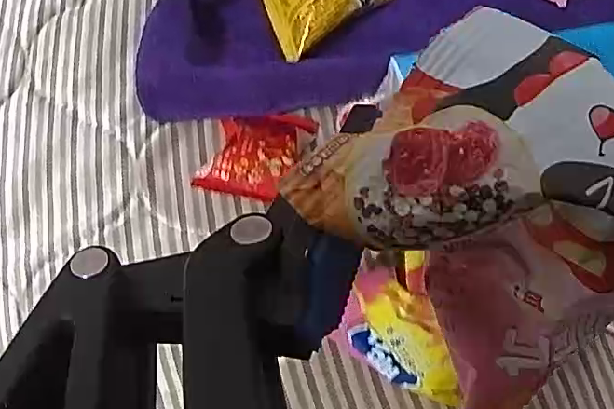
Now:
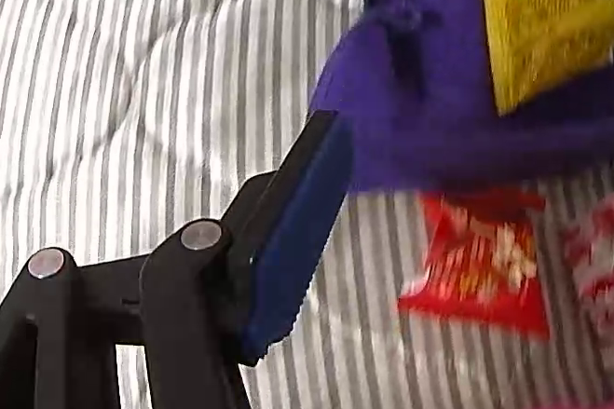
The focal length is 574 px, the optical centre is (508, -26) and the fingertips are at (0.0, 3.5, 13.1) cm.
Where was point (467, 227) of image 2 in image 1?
[244, 132]
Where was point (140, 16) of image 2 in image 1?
[31, 10]
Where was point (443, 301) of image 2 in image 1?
[223, 182]
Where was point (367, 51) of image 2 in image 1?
[174, 15]
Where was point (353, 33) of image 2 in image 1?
[163, 2]
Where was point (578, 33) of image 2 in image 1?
out of view
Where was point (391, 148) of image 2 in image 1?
[189, 76]
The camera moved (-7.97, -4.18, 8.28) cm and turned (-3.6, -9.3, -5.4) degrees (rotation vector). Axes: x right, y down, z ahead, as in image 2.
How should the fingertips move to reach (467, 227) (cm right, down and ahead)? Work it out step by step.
Same point in image 1: (244, 132)
Lens distortion: large, but it mostly cancels out here
Corrected for the turn = (244, 132) rotated by (3.6, 9.3, 5.4) degrees = (342, 66)
Parallax in y = 66 - 227 = -161 px
Pixels from centre = 66 - (-26) = 92 px
Depth = (focal length * move down - pixels from centre * move ahead) / parallax = (574 * (-4.18) - 92 * 8.28) / (-161) = (-2399.32 - 761.76) / (-161) = -3161.08 / (-161) = 19.6 cm
Right of the camera ≈ -1.5 cm
Down from the camera ≈ 9.3 cm
From the fingertips = (right, down, depth) - fingertips = (-1.5, 9.3, 19.6) - (0.0, 3.5, 13.1) = (-1.5, 5.8, 6.5) cm
Would closing now pinch that exact spot? no
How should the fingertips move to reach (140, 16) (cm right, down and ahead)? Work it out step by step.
Same point in image 1: (31, 10)
Lens distortion: too large to triangulate
Depth ≈ 22.9 cm
Right of the camera ≈ -17.3 cm
Down from the camera ≈ 2.0 cm
From the fingertips = (right, down, depth) - fingertips = (-17.3, 2.0, 22.9) - (0.0, 3.5, 13.1) = (-17.3, -1.5, 9.8) cm
Would closing now pinch that exact spot? no
